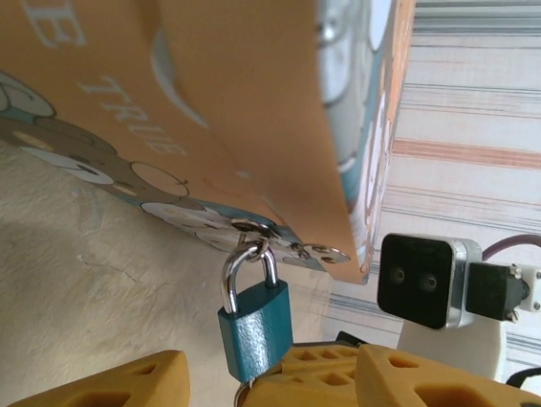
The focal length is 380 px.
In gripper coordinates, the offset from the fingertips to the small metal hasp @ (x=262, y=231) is 0 cm left, 2 cm up and 3 cm forward.
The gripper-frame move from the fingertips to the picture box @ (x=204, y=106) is 1 cm left, 6 cm up and 2 cm back.
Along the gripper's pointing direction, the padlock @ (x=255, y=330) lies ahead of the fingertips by 2 cm.
